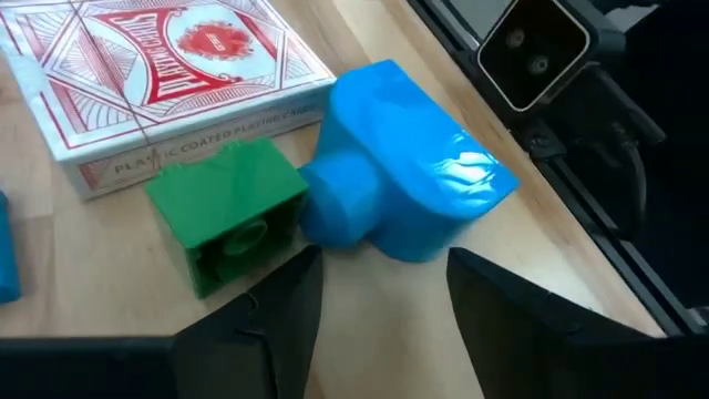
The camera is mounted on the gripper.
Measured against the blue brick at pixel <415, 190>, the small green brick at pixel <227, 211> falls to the left in the image.
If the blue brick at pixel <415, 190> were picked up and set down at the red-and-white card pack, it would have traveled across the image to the left.
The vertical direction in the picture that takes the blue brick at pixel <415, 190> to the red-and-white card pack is up.
